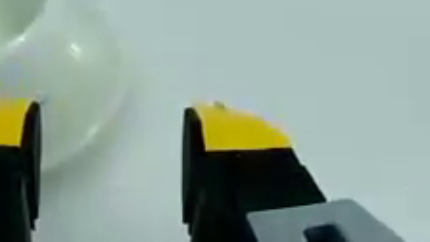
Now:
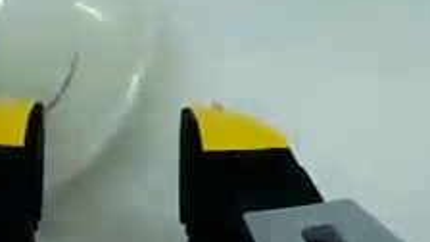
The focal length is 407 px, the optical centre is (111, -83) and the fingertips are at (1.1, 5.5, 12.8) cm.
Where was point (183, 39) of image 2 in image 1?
[150, 91]
